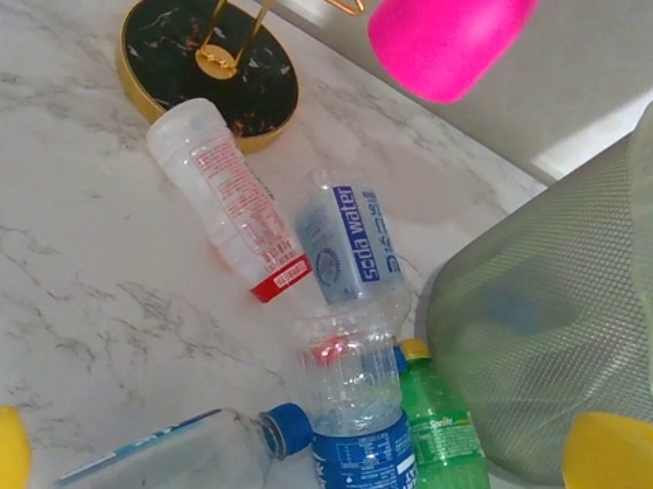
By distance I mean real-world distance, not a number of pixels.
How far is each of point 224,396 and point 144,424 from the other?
55 millimetres

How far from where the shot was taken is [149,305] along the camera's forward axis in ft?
1.144

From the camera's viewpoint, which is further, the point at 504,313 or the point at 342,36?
the point at 342,36

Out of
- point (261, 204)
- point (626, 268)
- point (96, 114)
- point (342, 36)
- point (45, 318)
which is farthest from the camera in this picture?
point (342, 36)

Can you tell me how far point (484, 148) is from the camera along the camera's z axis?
24.31 inches

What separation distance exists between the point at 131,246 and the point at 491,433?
0.291 m

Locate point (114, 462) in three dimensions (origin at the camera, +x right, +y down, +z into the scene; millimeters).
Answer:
(-108, 111, 260)

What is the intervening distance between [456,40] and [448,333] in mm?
210

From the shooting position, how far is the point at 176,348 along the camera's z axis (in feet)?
1.134

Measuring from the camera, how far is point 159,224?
37.8cm

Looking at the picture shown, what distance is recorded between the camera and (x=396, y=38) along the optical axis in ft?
1.104

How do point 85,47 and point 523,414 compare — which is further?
point 85,47

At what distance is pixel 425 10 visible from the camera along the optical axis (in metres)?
0.319

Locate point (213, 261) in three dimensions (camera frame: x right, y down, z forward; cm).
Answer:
(-8.3, 1.3, 38.7)

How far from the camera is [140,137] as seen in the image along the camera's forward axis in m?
0.400

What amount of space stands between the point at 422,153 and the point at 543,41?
0.497ft

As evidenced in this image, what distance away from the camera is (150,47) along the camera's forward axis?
0.416 meters

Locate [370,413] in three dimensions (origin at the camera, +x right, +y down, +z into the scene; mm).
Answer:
(27, 102, 321)

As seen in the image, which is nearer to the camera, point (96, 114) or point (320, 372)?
point (320, 372)

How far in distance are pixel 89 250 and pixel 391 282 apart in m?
0.210

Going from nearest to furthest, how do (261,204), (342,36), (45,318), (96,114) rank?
(45,318) → (261,204) → (96,114) → (342,36)

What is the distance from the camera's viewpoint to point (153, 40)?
16.55 inches

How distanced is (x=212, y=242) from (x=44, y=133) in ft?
0.456
